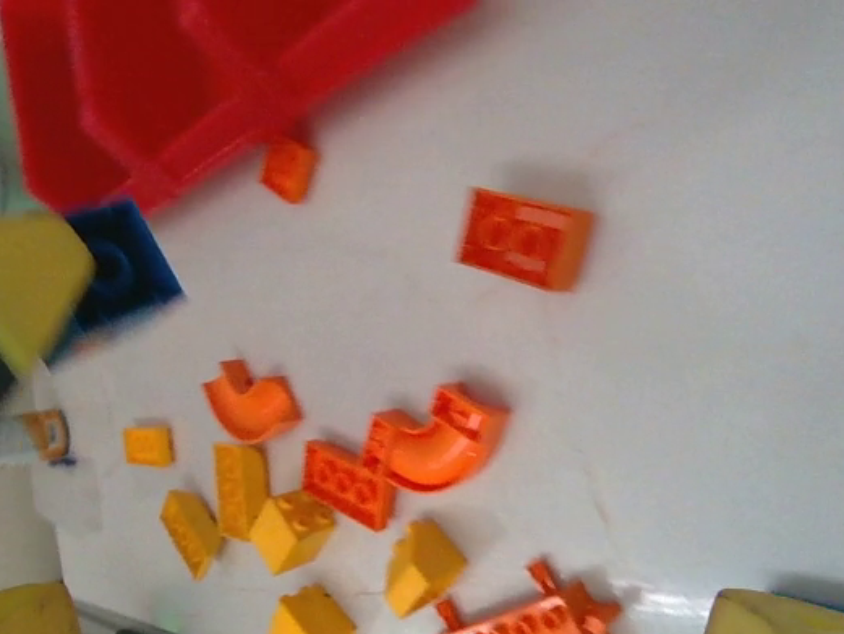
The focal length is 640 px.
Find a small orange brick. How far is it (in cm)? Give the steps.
Pixel: (290, 167)
Edge pixels: (278, 196), (296, 142)
Size in pixels = √((296 − 278)² + (196 − 142)²) = 57 px
Actual size ≈ 3.2 cm
Distance = focal length × actual size ÷ size in pixels = 640 × 3.2 ÷ 57 = 35.9 cm
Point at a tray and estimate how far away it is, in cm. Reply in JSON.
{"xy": [112, 98], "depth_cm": 37.7}
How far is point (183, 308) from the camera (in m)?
0.474
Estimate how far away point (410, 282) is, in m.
0.320
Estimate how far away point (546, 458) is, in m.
0.277
